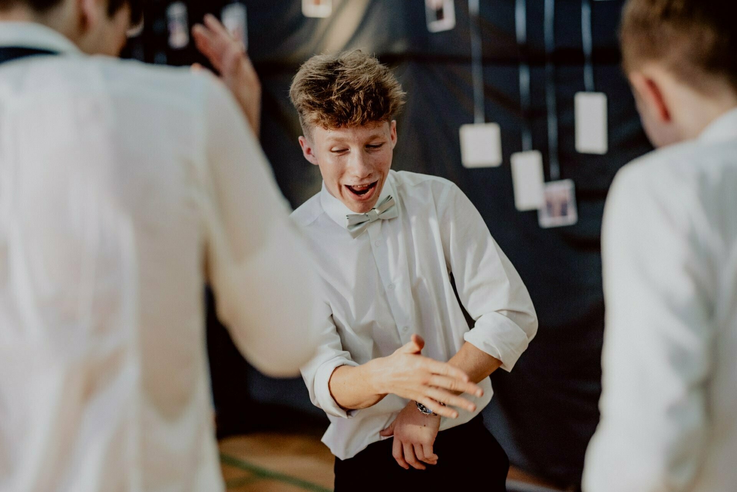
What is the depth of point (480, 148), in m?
3.50
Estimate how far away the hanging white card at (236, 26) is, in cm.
437.5
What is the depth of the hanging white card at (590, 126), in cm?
332.0
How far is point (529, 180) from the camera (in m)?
3.44
